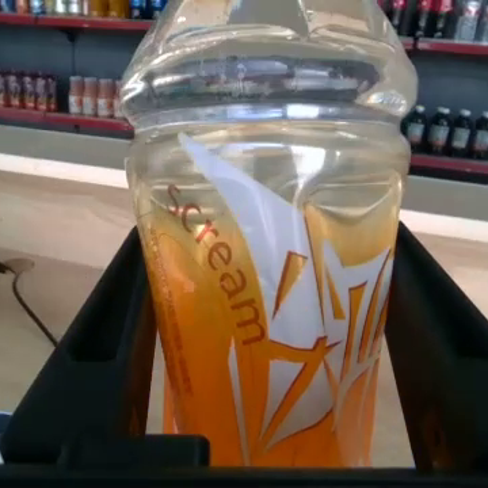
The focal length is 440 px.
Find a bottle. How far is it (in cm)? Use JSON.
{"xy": [441, 122], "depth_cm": 165.8}
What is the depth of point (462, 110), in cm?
178.2
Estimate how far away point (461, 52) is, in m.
1.55
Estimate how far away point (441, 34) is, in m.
1.57
